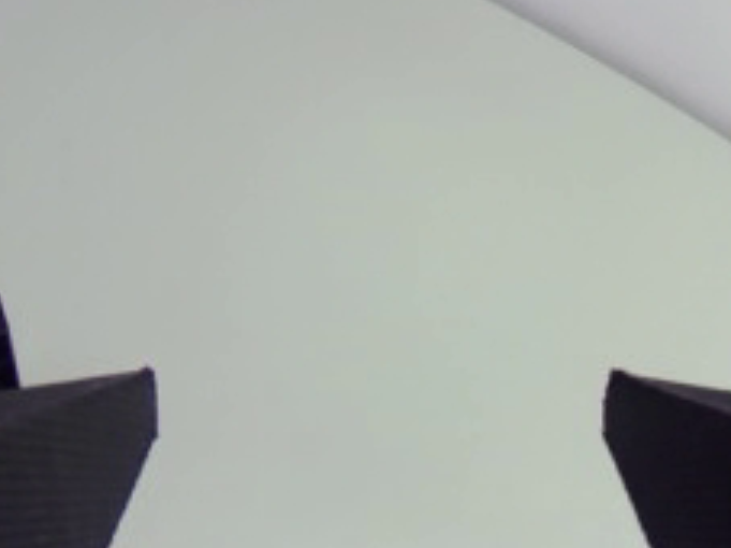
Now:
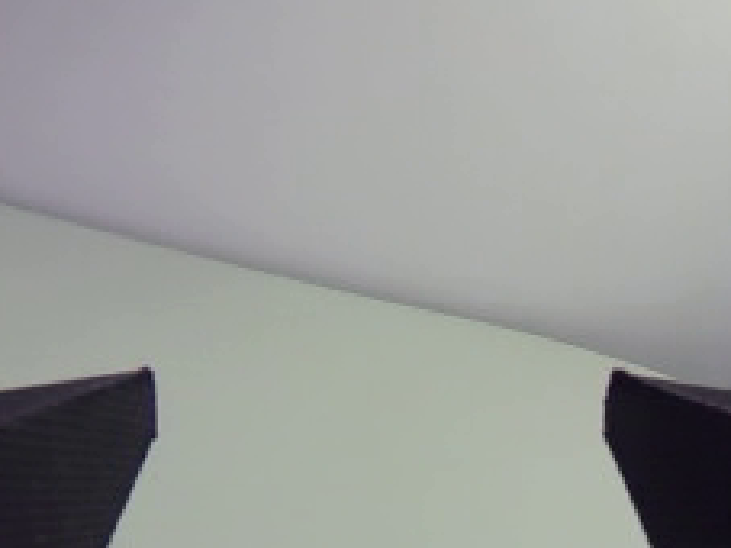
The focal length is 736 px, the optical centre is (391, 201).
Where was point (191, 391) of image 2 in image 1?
[290, 271]
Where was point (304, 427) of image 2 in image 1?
[411, 307]
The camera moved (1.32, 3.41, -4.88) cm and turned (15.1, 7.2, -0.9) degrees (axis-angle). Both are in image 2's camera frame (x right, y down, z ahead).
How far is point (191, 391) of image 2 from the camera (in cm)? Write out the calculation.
In image 1: (290, 271)
Lens distortion: too large to triangulate
Depth by eye: about 49.1 cm
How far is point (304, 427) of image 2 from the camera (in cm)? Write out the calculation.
In image 1: (411, 307)
Lens distortion: too large to triangulate
Depth by eye: about 48.4 cm
